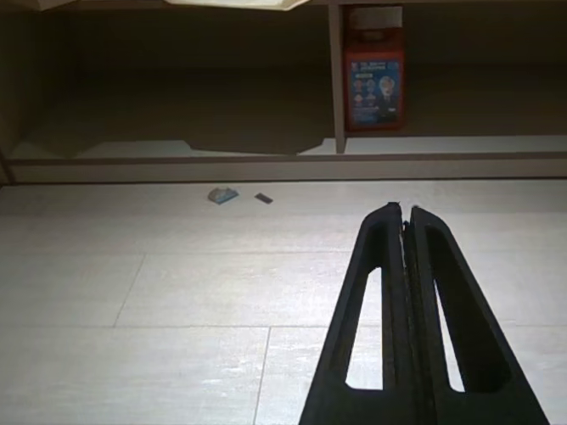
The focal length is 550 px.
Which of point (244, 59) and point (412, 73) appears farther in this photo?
point (244, 59)

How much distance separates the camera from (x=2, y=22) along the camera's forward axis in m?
1.402

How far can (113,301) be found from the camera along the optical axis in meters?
1.083

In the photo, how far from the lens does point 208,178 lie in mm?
1351

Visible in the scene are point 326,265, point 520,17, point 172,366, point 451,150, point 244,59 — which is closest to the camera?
point 172,366

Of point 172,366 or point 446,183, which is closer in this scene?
point 172,366

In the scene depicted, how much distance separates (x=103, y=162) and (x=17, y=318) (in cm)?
43.1

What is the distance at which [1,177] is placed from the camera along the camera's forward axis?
1421 millimetres

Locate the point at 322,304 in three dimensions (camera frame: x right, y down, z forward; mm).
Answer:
(75, 169, 1005)

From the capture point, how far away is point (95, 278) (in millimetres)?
1138

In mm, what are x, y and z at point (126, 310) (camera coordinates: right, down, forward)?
(-287, 182, 1059)

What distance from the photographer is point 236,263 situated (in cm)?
112.8

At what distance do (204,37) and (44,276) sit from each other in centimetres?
85.6

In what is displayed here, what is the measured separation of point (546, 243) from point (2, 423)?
1.022 m

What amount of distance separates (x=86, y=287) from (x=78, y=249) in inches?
4.89

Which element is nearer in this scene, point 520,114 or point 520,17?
point 520,114

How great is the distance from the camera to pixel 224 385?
0.898 m

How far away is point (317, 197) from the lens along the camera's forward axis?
1.278 m

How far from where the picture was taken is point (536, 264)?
3.372 feet

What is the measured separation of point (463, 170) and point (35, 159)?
1009 mm

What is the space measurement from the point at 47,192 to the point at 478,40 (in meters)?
1.218

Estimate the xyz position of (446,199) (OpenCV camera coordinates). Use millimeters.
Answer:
(373, -31, 1220)

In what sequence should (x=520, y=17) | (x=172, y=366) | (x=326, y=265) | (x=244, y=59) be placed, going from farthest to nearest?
(x=244, y=59)
(x=520, y=17)
(x=326, y=265)
(x=172, y=366)
